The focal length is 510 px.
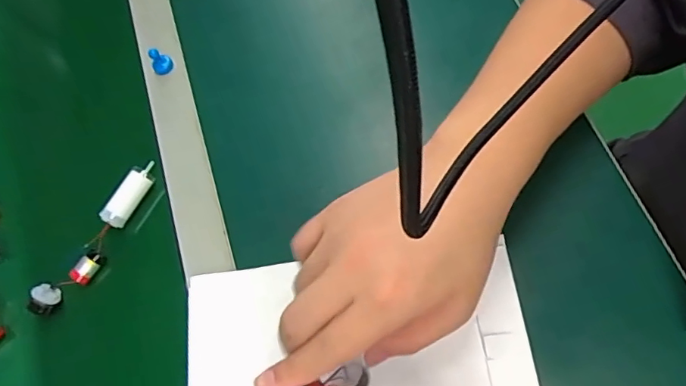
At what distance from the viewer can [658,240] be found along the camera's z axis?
0.346 metres

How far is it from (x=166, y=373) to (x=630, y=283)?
1.338ft

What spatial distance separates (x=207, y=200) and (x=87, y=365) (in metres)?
0.187

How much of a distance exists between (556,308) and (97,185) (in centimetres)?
60.0

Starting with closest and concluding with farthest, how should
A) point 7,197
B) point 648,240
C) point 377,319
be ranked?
point 377,319, point 648,240, point 7,197

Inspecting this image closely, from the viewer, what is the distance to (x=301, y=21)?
47.9 centimetres

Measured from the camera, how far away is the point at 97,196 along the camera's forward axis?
2.281ft

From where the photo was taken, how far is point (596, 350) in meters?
0.346

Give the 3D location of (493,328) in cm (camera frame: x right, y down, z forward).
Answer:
(10.1, 9.2, 34.1)

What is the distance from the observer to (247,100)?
45.6 centimetres

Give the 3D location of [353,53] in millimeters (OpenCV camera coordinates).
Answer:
(10, -124, 450)

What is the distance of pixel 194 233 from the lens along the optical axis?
1.341 feet

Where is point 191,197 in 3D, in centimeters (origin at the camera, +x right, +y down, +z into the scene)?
(-12.7, 0.3, 42.2)

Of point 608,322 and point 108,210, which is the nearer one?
point 608,322

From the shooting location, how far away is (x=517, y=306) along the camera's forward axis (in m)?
0.343

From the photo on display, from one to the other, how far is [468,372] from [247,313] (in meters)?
0.162

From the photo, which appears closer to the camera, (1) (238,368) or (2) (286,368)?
(2) (286,368)

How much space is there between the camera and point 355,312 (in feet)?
0.844

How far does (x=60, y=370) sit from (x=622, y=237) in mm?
463

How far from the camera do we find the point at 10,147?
2.027ft

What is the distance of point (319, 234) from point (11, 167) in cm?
51.2

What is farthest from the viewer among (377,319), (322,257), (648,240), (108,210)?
(108,210)

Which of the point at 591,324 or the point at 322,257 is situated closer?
the point at 322,257
